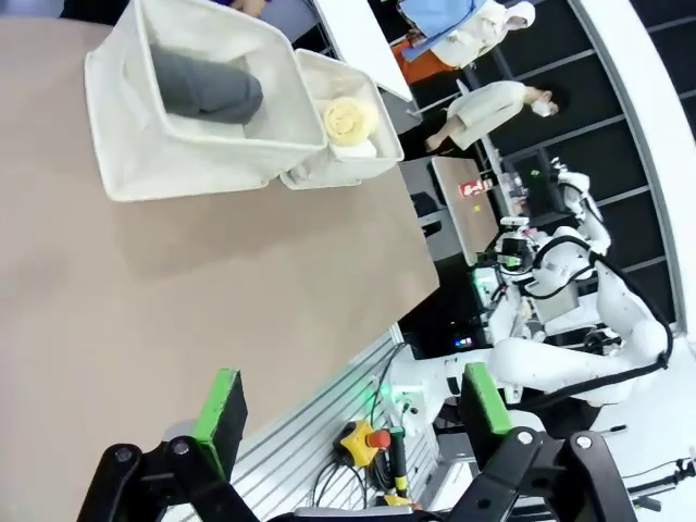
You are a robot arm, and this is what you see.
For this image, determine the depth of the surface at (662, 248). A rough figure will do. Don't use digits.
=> Three hundred thirty-nine centimetres.
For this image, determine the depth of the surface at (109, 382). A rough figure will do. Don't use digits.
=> Thirty-two centimetres.
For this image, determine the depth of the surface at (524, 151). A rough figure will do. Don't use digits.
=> Three hundred ninety-nine centimetres.
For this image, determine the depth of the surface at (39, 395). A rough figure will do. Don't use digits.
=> Twenty-six centimetres.
